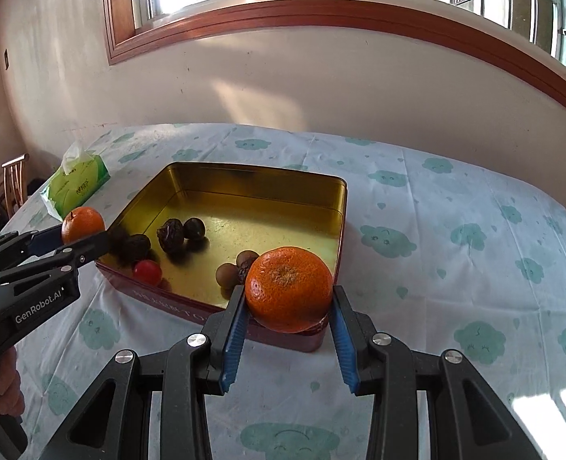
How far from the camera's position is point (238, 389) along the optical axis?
0.163 meters

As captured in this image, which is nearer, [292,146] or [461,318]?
[461,318]

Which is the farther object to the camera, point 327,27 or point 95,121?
point 95,121

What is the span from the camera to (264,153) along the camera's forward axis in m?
0.411

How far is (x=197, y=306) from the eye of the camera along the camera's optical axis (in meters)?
0.170

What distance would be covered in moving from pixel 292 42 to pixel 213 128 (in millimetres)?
263

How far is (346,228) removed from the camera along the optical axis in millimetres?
279

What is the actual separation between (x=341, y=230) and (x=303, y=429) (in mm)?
165

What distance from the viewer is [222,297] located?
223 mm

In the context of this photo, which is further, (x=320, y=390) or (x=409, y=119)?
(x=409, y=119)

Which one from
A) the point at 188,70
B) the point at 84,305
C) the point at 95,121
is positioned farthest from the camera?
the point at 95,121

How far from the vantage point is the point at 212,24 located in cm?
43.8

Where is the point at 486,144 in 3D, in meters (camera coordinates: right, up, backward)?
(0.476, 0.201, -0.416)

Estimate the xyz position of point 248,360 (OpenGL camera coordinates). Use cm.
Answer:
(-2.8, -10.5, -18.1)

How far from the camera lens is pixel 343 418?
0.143 meters

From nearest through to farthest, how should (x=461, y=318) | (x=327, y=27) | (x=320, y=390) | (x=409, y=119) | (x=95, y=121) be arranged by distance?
(x=320, y=390)
(x=461, y=318)
(x=327, y=27)
(x=409, y=119)
(x=95, y=121)

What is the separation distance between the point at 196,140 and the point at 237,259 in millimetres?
345

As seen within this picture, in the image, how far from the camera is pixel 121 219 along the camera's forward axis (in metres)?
0.240

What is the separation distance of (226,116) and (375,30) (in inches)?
17.49

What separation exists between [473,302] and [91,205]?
1.841 feet

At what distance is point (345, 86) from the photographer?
0.472 metres

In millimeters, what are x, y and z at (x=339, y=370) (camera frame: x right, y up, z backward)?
(44, -111, -170)

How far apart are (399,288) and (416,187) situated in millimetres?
188
